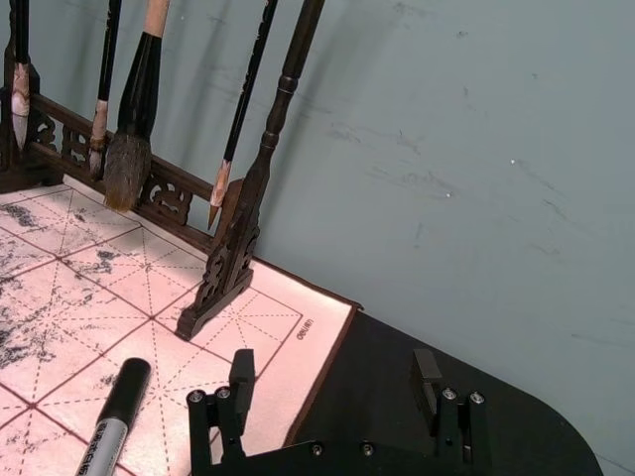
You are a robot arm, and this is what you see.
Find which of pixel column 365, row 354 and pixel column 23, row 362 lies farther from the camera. Pixel column 365, row 354
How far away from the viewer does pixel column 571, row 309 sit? About 37.6 centimetres
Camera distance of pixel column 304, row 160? About 40.5 centimetres
